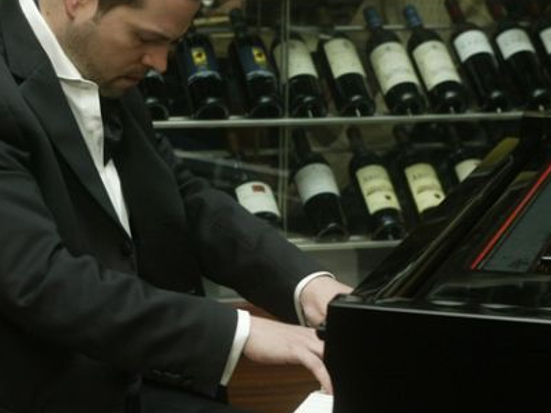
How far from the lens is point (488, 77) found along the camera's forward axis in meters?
3.92

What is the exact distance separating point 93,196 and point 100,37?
0.24 metres

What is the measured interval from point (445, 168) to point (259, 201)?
2.04 feet

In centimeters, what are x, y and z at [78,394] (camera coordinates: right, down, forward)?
(-28, 26, 196)

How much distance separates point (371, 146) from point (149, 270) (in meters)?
1.87

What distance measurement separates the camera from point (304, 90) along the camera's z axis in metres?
3.80

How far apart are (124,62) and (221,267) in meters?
0.41

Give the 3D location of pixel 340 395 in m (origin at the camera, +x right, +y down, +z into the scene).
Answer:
(0.07, 0.20, 1.43)

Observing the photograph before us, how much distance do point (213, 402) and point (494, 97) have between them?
1.81 metres

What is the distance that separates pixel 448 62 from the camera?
3.84m

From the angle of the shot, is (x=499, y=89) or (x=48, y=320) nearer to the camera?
(x=48, y=320)

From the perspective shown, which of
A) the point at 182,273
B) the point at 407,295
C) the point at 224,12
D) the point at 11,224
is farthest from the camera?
the point at 224,12

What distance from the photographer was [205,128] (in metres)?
3.93

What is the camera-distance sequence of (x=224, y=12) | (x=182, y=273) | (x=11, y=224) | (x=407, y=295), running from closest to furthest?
1. (x=407, y=295)
2. (x=11, y=224)
3. (x=182, y=273)
4. (x=224, y=12)

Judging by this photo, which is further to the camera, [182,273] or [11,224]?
[182,273]

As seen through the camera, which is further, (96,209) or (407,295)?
(96,209)

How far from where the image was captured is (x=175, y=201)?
2255 millimetres

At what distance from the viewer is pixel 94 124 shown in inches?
83.2

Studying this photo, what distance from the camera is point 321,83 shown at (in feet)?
12.8

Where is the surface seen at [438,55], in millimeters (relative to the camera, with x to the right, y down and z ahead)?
(451, -420, 3839)

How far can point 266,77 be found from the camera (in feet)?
12.2

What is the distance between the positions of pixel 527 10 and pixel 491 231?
7.83ft

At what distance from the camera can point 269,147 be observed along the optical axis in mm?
3961
